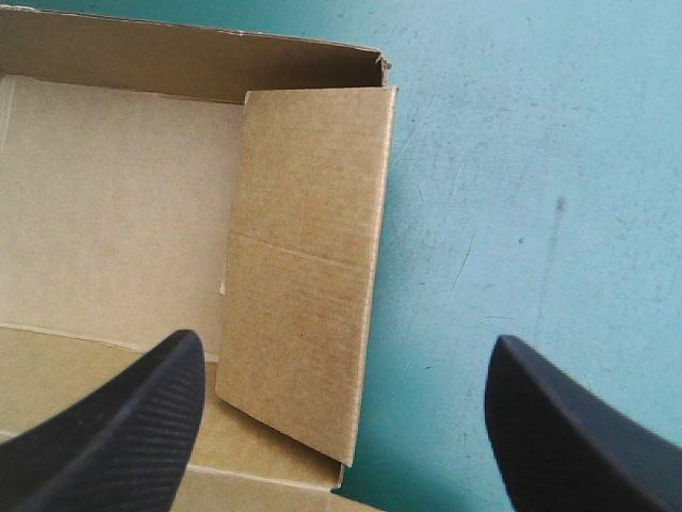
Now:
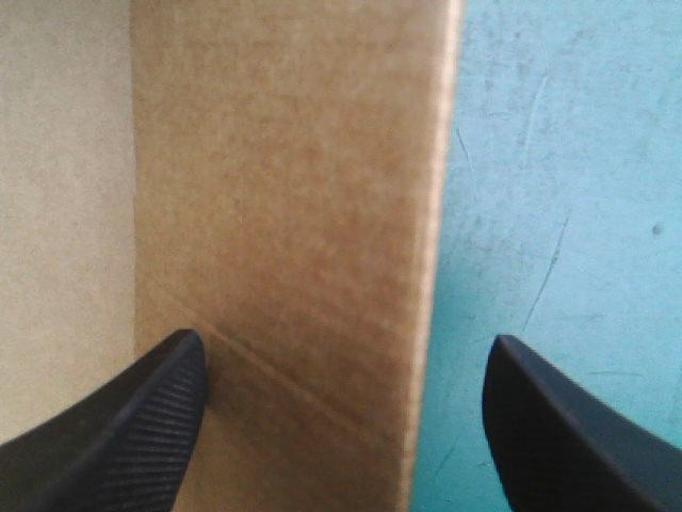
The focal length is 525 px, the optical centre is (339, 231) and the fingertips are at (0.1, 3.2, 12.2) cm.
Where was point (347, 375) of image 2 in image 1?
[350, 247]
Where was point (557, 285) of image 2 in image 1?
[469, 268]
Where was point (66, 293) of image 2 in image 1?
[205, 257]
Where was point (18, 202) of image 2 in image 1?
[185, 207]
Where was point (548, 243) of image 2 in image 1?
[464, 246]
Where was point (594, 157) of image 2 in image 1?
[487, 202]
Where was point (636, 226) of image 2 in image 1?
[510, 239]
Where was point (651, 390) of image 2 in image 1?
[521, 328]
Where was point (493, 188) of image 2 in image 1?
[436, 216]
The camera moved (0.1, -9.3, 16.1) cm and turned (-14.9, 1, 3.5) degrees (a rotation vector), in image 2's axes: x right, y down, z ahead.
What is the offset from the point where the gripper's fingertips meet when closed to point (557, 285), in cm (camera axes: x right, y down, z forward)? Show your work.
Same point in image 1: (469, 268)
Lens distortion: small
Without the rotation = (469, 268) rotated by (14.9, -1, -3.5) degrees = (459, 122)
Shift in y = 122 - 285 = -163 px
Pixels from centre = 122 - 231 = -109 px
Depth = (focal length * move down - pixels from centre * move ahead) / shift = (525 * (-9.3) - (-109) * 16.1) / (-163) = (-4882.5 - (-1754.9)) / (-163) = -3127.6 / (-163) = 19.2 cm
Right of the camera = (x - centre x) * depth / focal length = (557 - 339) * 19.2 / 525 = 8.0 cm
Down from the camera = (y - centre y) * depth / focal length = (285 - 231) * 19.2 / 525 = 2.0 cm
From the fingertips = (right, down, depth) - fingertips = (8.0, 2.0, 19.2) - (0.1, 3.2, 12.2) = (7.9, -1.2, 7.0) cm
Would the fingertips close on that exact spot? no
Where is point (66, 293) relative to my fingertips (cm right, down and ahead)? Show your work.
Same point in image 1: (205, 257)
Lens distortion: small
Without the rotation = (205, 257) rotated by (14.9, -1, -3.5) degrees = (190, 127)
Shift in y = 127 - 293 = -166 px
Pixels from centre = 127 - 231 = -104 px
Depth = (focal length * move down - pixels from centre * move ahead) / shift = (525 * (-9.3) - (-104) * 16.1) / (-166) = (-4882.5 - (-1674.4)) / (-166) = -3208.1 / (-166) = 19.3 cm
Right of the camera = (x - centre x) * depth / focal length = (66 - 339) * 19.3 / 525 = -10.0 cm
Down from the camera = (y - centre y) * depth / focal length = (293 - 231) * 19.3 / 525 = 2.3 cm
From the fingertips = (right, down, depth) - fingertips = (-10.0, 2.3, 19.3) - (0.1, 3.2, 12.2) = (-10.1, -0.9, 7.1) cm
Would the fingertips close on that exact spot? no
